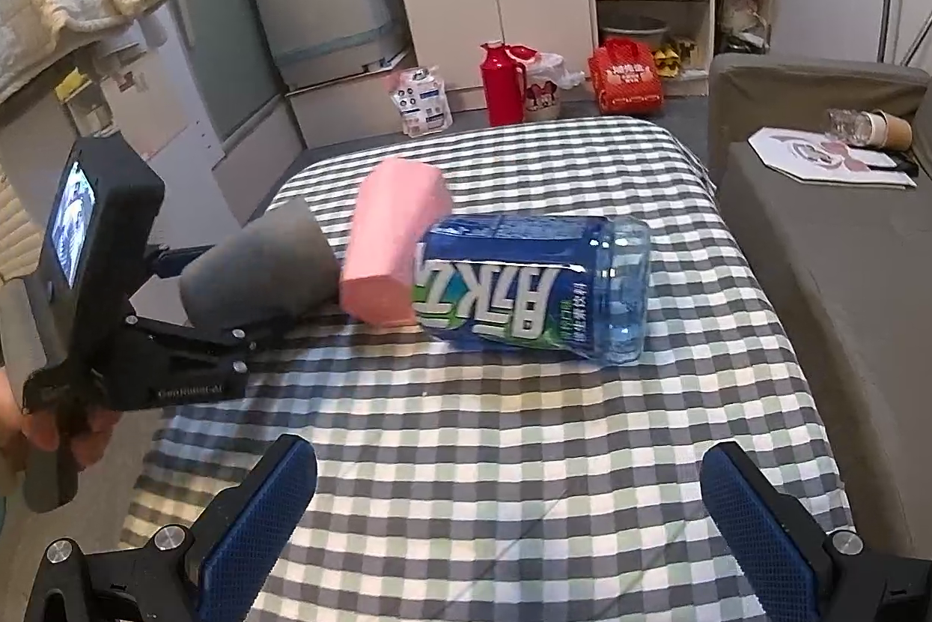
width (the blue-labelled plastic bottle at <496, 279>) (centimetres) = 6.2
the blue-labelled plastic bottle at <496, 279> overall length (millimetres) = 107
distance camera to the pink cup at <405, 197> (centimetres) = 26.7
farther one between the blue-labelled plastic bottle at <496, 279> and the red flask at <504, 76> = red flask
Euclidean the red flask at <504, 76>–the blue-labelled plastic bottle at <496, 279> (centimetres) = 134.0
